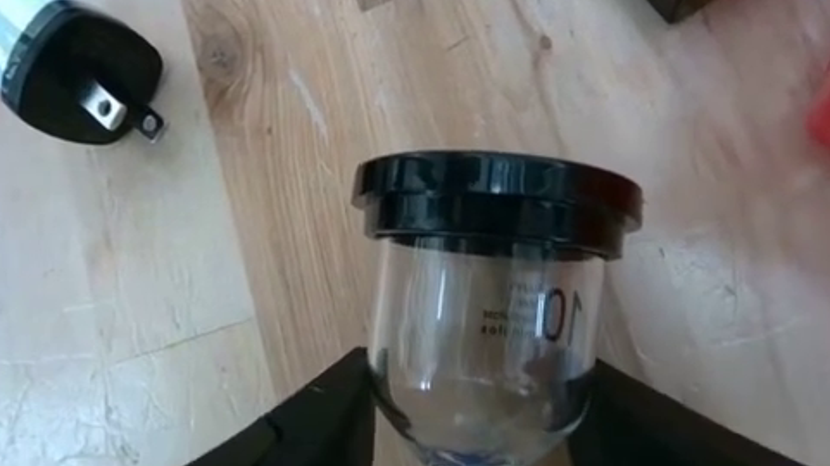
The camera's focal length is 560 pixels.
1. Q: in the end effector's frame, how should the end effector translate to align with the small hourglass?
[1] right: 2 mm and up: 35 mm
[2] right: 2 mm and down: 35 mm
[1] right: 2 mm and up: 35 mm
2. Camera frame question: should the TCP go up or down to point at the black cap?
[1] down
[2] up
[2] up
